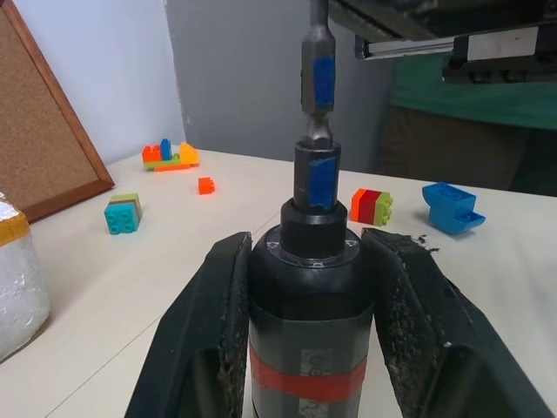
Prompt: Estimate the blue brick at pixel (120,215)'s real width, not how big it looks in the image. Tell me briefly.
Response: My estimate is 1.4 inches.

